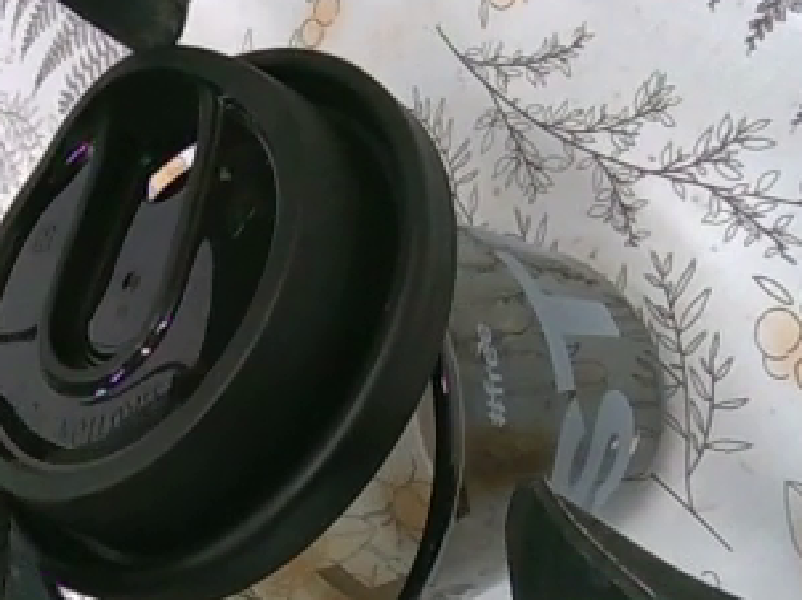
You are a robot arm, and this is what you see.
Check whether the cup located at (253, 378) measures more than 40 mm from side to side.
Answer:
Yes
Let me check the distance from the black lid located at (200, 351) to the cup located at (253, 378). I need it in mm. Leave out the unit.
Answer:
10
